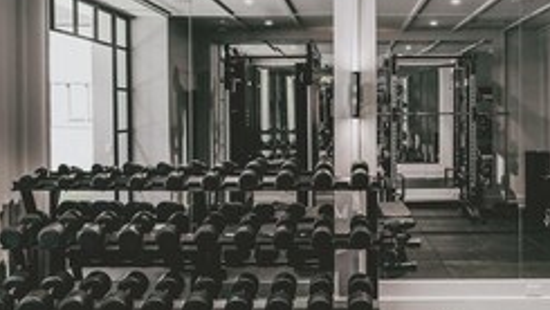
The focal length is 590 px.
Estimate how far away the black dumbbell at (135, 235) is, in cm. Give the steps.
Edges: (142, 211), (124, 258)
Actual size ≈ 28.6 cm
Apparent size = √((142 − 124)² + (258 − 211)²) = 50 px
Depth = focal length × actual size ÷ apparent size = 590 × 28.6 ÷ 50 = 337.5 cm
